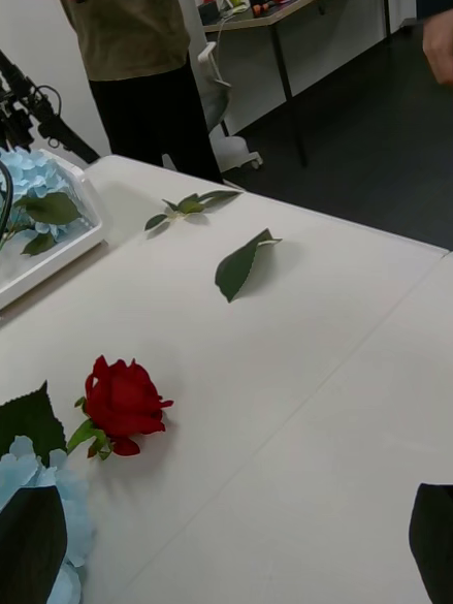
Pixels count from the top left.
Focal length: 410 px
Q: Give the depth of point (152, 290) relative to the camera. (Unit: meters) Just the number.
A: 0.54
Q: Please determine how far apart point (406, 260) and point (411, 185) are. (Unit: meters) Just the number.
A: 1.56
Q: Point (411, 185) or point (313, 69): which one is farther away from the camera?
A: point (313, 69)
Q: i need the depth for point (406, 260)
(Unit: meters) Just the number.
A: 0.42
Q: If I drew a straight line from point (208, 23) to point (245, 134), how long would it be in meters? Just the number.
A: 0.77
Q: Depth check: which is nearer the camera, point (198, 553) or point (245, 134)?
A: point (198, 553)
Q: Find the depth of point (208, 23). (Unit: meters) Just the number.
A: 2.10
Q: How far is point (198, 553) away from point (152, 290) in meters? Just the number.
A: 0.32
